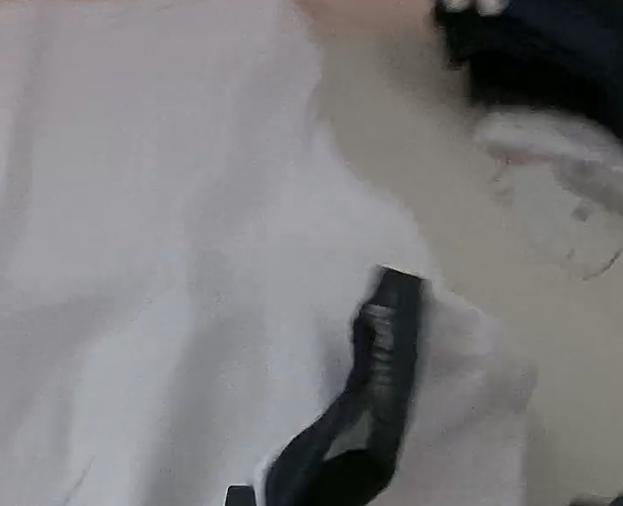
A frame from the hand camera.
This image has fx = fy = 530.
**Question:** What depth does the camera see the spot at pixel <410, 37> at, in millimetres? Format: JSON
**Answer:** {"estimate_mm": 393}

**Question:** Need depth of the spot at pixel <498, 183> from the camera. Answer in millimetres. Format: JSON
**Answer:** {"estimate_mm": 301}

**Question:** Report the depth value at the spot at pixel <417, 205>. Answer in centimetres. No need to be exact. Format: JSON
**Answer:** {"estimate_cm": 26}

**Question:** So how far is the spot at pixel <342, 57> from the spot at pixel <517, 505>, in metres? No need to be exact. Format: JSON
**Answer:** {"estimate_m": 0.28}

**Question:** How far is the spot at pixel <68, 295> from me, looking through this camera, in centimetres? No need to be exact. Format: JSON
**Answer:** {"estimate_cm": 17}

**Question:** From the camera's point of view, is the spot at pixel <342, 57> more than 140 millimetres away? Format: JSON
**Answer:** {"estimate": true}

